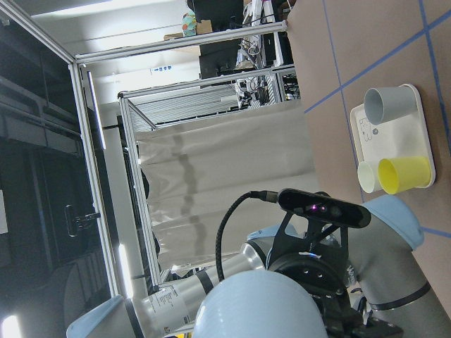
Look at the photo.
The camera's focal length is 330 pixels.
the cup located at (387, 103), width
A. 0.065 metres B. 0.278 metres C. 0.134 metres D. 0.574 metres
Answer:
A.
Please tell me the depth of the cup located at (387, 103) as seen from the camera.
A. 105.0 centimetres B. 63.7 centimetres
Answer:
B.
